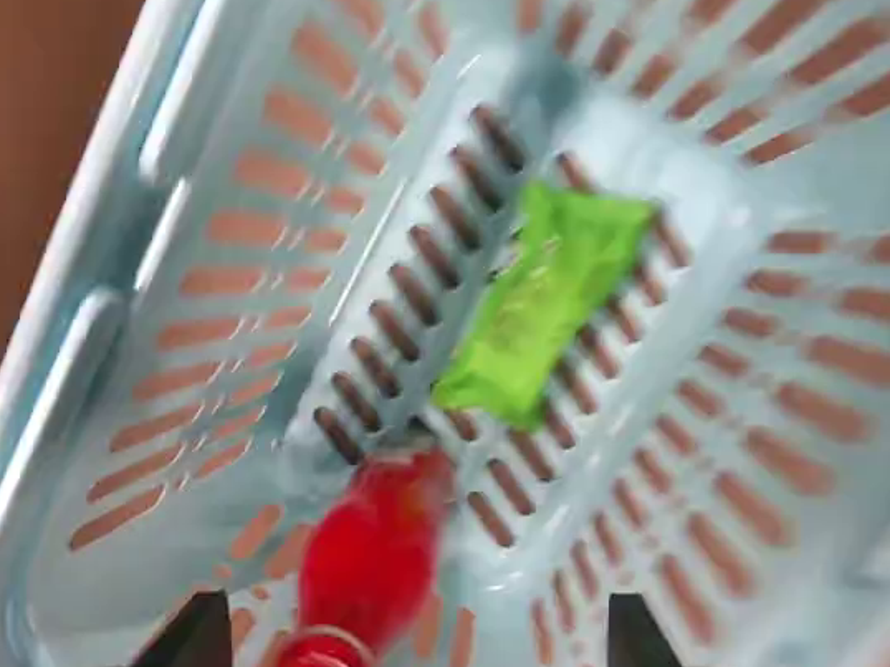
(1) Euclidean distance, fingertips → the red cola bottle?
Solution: 0.063m
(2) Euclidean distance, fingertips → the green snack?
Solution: 0.169m
